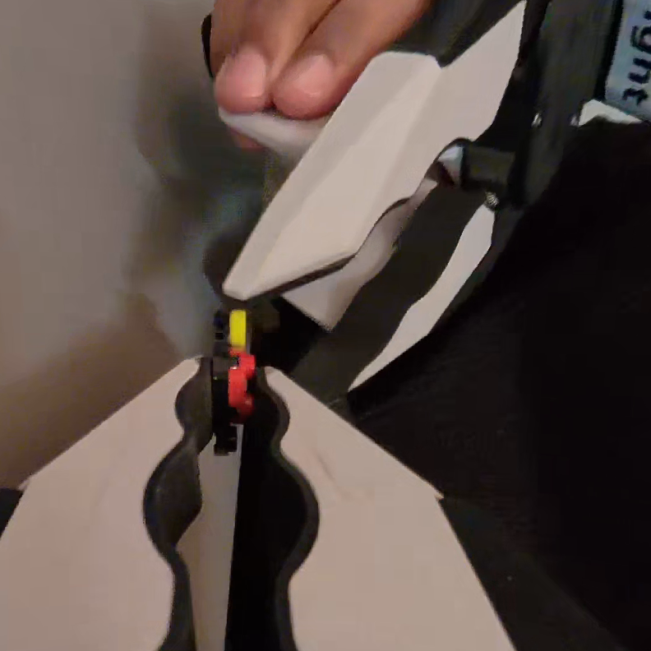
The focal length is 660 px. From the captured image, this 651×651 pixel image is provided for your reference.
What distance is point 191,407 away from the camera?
114 millimetres

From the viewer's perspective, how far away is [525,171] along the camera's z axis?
216mm

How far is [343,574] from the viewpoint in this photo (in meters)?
0.079

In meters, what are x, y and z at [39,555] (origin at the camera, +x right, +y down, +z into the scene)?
(-0.037, 0.030, 0.077)

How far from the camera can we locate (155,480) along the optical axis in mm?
92

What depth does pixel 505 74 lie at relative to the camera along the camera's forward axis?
0.183 meters

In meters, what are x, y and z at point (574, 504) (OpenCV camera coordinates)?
(0.081, 0.062, 0.224)

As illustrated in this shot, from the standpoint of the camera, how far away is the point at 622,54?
0.232m

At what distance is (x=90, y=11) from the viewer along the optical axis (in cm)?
23.9

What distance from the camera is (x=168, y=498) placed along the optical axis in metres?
0.092

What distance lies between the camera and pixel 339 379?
0.546ft
